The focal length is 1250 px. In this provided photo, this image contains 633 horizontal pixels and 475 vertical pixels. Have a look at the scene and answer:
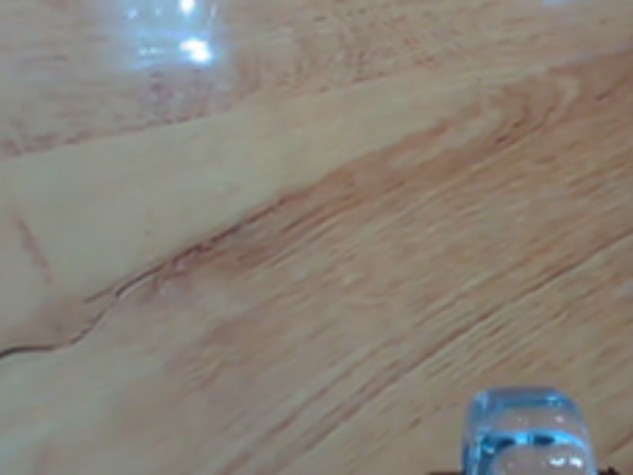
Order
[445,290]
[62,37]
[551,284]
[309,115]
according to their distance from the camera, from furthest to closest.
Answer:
[551,284]
[445,290]
[309,115]
[62,37]

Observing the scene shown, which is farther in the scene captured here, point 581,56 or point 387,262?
point 581,56

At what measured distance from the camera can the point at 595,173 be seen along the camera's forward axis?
54.4 cm

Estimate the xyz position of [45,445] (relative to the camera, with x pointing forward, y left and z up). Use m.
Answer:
(0.353, 0.076, -0.058)

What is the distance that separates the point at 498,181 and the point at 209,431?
172 mm

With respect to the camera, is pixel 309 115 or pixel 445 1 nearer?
pixel 309 115

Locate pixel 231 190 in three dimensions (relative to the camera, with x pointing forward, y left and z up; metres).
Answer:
(0.408, 0.028, 0.015)

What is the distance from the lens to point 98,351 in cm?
36.7

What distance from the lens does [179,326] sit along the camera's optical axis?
1.271 ft

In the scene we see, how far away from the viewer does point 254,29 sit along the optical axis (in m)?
0.421

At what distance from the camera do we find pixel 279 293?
1.365ft

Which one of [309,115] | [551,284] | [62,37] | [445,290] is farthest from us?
[551,284]

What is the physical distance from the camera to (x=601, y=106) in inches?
21.75

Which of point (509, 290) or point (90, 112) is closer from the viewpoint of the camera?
point (90, 112)

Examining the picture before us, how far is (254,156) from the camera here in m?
0.415

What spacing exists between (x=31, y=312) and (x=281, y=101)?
120 millimetres

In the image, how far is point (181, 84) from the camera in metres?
0.398

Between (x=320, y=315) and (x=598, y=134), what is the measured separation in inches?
7.32

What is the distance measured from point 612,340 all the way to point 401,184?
5.50 inches

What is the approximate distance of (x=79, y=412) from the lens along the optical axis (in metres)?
0.361

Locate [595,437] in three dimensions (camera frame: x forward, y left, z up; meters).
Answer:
(0.524, -0.116, -0.083)

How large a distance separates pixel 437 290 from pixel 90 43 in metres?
0.165
